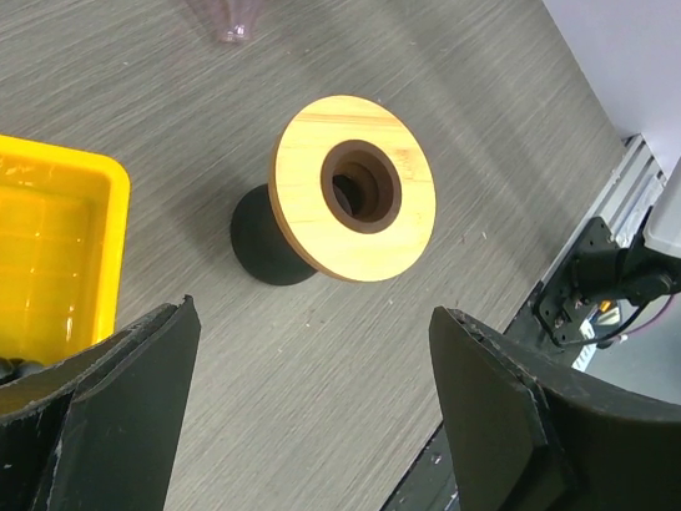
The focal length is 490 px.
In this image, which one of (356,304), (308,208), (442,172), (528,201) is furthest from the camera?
(528,201)

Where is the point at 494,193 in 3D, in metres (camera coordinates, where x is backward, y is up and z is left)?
(-0.590, 0.074, -0.183)

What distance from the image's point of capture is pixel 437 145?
0.55 metres

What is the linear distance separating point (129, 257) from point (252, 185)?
12.2 cm

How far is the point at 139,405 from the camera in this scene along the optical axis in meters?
0.10

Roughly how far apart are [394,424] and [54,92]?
1.319 feet

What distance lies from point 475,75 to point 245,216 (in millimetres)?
374

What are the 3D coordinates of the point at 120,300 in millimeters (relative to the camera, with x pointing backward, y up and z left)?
(-356, -34, 163)

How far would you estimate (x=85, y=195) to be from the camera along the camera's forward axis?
337mm

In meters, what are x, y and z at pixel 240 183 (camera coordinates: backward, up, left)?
(-0.421, 0.062, 0.087)

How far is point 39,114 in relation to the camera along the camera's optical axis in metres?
0.35

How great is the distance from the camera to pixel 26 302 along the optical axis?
12.71 inches

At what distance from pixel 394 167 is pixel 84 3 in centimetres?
28.1

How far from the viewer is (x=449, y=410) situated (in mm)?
129

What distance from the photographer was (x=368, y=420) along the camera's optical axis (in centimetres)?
45.2

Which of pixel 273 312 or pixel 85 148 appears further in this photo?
pixel 273 312

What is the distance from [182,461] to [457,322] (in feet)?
1.02

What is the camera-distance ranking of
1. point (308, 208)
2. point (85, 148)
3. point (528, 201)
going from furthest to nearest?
point (528, 201) → point (85, 148) → point (308, 208)

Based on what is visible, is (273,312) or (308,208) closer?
(308,208)

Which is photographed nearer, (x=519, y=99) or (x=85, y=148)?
(x=85, y=148)

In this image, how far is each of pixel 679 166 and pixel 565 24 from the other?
38.2 centimetres

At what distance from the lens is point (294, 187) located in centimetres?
28.4

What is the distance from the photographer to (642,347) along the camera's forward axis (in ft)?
2.29
